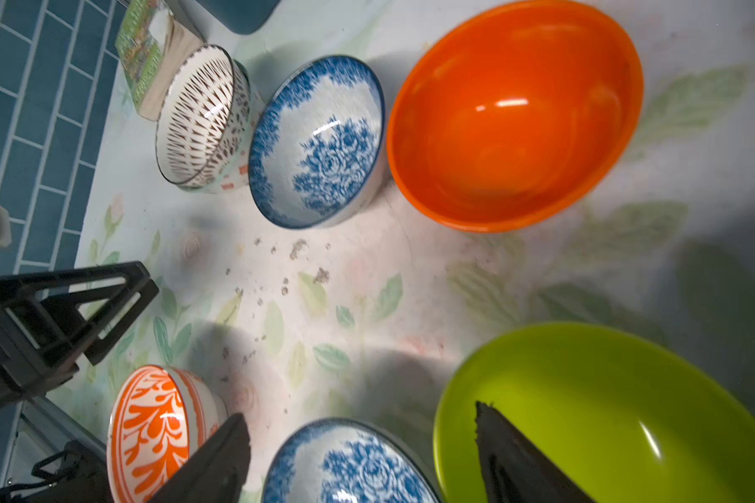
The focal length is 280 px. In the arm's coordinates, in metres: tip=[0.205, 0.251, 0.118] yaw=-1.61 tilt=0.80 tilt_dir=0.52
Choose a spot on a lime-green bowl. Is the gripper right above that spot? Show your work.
Lime-green bowl: at (630, 420)
Spot straight below the gripper: (437, 371)
Offset right in the picture: about 0.097 m
Offset up in the picture: about -0.013 m
Picture right, in the arm's axes = (cos(yaw), sin(yaw)) = (cos(-1.61), sin(-1.61)) = (-0.039, -0.999)
Picture up, in the arm's axes = (-sin(yaw), cos(yaw)) = (0.999, -0.039)
Move = offset right * picture right + offset up * picture up = 0.097 * (-0.039, -0.999) + (-0.013) * (0.999, -0.039) = (-0.017, -0.096) m
Goal = tip + move = (0.205, 0.251) + (-0.017, -0.096) = (0.188, 0.155) m
Length of the move = sqrt((-0.017)^2 + (-0.096)^2) = 0.097 m
Lined up (within 0.02 m)? 0.097 >= 0.02, so no
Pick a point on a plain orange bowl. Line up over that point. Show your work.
Plain orange bowl: at (516, 112)
Spot straight below the gripper: (437, 371)
Offset right in the picture: about 0.059 m
Offset up in the picture: about 0.149 m
Picture right, in the arm's axes = (cos(yaw), sin(yaw)) = (cos(-1.61), sin(-1.61)) = (-0.039, -0.999)
Picture up, in the arm's axes = (-sin(yaw), cos(yaw)) = (0.999, -0.039)
Move = offset right * picture right + offset up * picture up = 0.059 * (-0.039, -0.999) + 0.149 * (0.999, -0.039) = (0.147, -0.065) m
Goal = tip + move = (0.205, 0.251) + (0.147, -0.065) = (0.352, 0.186) m
Length of the move = sqrt(0.147^2 + (-0.065)^2) = 0.161 m
Lined up before the move (within 0.02 m)? 0.161 >= 0.02, so no
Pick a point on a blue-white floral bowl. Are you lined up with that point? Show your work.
Blue-white floral bowl: at (317, 156)
Spot straight below the gripper: (437, 371)
Offset right in the picture: about -0.091 m
Offset up in the picture: about 0.162 m
Picture right, in the arm's axes = (cos(yaw), sin(yaw)) = (cos(-1.61), sin(-1.61)) = (-0.039, -0.999)
Picture up, in the arm's axes = (-sin(yaw), cos(yaw)) = (0.999, -0.039)
Move = offset right * picture right + offset up * picture up = -0.091 * (-0.039, -0.999) + 0.162 * (0.999, -0.039) = (0.165, 0.085) m
Goal = tip + move = (0.205, 0.251) + (0.165, 0.085) = (0.370, 0.336) m
Length of the move = sqrt(0.165^2 + 0.085^2) = 0.186 m
Lined up (within 0.02 m)? 0.186 >= 0.02, so no
